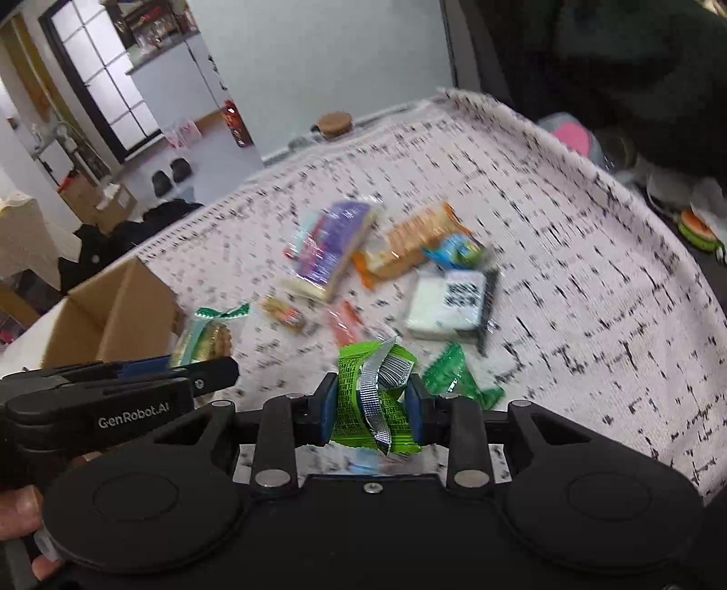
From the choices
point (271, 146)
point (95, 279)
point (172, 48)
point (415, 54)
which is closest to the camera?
point (95, 279)

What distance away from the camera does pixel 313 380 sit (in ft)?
0.875

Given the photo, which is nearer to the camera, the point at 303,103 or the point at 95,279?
the point at 95,279

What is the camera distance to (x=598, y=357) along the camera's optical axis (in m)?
0.203

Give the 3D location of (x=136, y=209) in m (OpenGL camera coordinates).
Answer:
(-1.417, 0.537, -1.620)

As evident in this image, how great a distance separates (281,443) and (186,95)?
2665 millimetres

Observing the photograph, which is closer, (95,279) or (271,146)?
(95,279)

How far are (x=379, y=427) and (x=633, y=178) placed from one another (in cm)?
40.7

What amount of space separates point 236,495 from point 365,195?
1.162ft

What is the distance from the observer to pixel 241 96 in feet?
3.624

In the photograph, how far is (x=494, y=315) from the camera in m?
0.253

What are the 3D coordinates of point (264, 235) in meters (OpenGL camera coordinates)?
(-0.132, 0.077, -0.393)

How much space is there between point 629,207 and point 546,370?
0.517 ft

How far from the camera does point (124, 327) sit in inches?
9.82

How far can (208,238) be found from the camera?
43.2 centimetres

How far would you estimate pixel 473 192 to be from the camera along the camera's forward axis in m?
0.332

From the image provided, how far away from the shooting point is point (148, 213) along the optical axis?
1.014 metres
